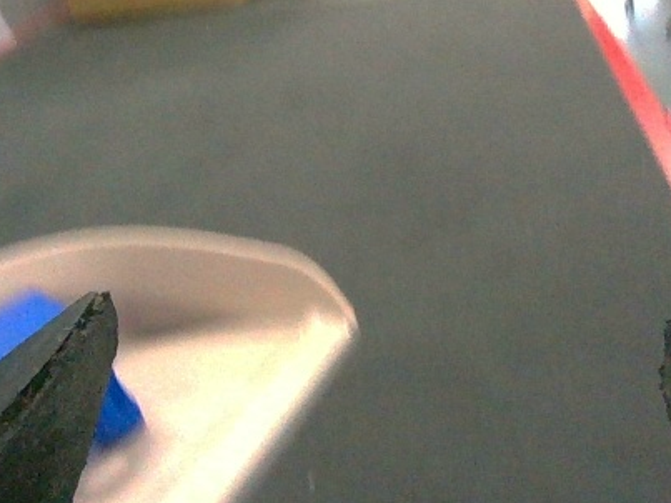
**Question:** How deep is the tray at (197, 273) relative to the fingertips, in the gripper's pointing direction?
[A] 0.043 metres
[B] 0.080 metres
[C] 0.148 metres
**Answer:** [C]

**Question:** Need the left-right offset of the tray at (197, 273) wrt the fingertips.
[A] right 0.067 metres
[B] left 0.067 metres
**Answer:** [B]

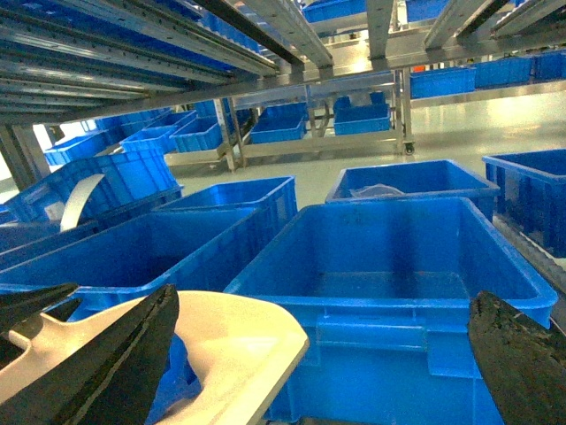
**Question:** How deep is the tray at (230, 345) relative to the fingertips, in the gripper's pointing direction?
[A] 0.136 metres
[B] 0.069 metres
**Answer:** [A]

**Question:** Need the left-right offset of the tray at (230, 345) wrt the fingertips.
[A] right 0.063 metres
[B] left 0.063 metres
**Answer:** [B]

